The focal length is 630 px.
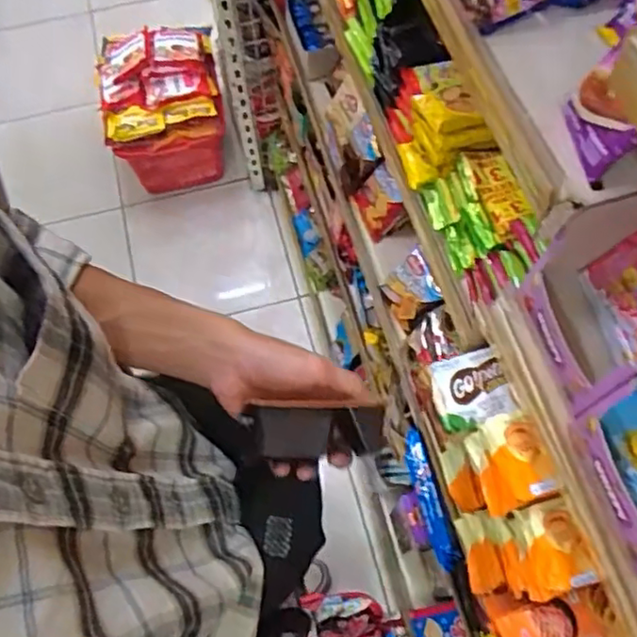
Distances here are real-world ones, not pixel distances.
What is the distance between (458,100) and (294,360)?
28.9cm

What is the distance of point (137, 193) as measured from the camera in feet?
5.631

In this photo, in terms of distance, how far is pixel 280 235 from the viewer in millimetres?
1571

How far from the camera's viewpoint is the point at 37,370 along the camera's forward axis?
30.7 cm

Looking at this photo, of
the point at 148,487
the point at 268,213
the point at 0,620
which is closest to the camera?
the point at 0,620

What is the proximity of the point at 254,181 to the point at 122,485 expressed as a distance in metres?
1.358

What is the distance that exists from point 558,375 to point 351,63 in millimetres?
465

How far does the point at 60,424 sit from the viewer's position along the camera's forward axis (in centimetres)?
33.1

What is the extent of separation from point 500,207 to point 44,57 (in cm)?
206.6

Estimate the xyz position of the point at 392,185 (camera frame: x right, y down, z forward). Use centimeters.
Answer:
(10.1, -18.3, 86.6)

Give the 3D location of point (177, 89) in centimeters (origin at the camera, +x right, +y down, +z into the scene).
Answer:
(-32.6, -52.8, 146.1)

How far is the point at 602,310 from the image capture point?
0.487 meters

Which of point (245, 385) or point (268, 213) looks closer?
point (245, 385)

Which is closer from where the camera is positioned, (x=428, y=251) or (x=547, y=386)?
(x=547, y=386)

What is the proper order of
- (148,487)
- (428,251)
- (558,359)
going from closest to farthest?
(148,487)
(558,359)
(428,251)

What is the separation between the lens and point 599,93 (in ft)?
1.246

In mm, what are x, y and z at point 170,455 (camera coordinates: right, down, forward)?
(-109, 101, 463)

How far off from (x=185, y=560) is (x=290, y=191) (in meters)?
1.213

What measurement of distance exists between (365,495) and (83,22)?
69.11 inches

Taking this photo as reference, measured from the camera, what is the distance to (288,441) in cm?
42.9

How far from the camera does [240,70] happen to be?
1.327 meters

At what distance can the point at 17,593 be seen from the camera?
0.257 metres

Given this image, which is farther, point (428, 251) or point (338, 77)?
point (338, 77)
